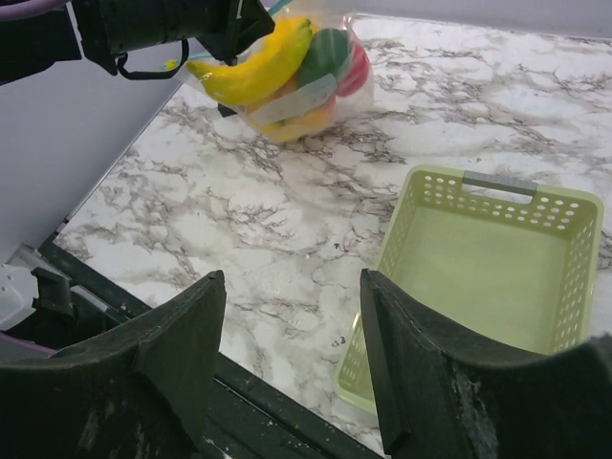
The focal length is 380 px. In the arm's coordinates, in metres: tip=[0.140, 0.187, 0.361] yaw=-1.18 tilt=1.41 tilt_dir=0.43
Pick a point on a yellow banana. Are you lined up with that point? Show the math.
Yellow banana: pixel (256, 65)
Going straight down, the gripper lands at: (384, 393)
Gap right in the image ≈ -0.083 m
Gap up in the image ≈ 0.321 m
Image right, in the arm's axes = (cos(yaw), sin(yaw)) = (cos(-1.18), sin(-1.18)) = (0.381, -0.925)
Image up, in the arm's axes = (-sin(yaw), cos(yaw)) = (0.925, 0.381)
Move = gap right * image right + gap up * image up = -0.083 * (0.381, -0.925) + 0.321 * (0.925, 0.381) = (0.265, 0.199) m
Target = tip + move = (0.140, 0.187) + (0.265, 0.199) = (0.405, 0.386) m
Distance to move = sqrt(0.265^2 + 0.199^2) = 0.331 m
Lined up (within 0.02 m)? 0.331 >= 0.02, so no
